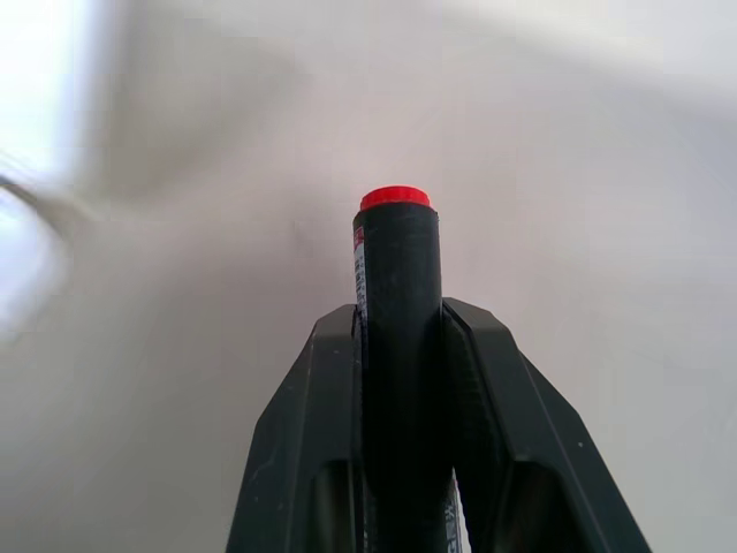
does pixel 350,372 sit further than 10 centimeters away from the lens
no

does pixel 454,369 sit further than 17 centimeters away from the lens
no

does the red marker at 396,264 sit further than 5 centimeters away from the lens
yes

